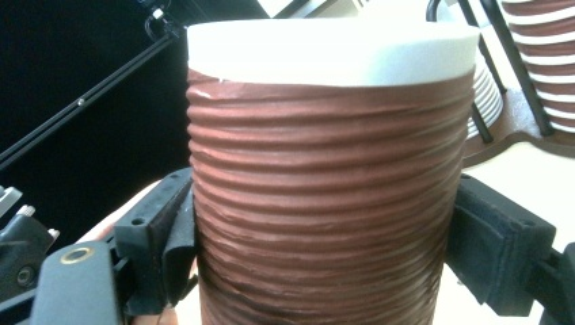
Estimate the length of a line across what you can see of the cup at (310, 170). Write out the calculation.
Actual size ≈ 6.0 cm
Endpoints: (194, 170), (459, 170)
Size in the image = 459 − 194 = 265 px
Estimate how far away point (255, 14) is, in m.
1.454
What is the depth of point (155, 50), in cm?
123.2
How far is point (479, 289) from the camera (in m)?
0.072
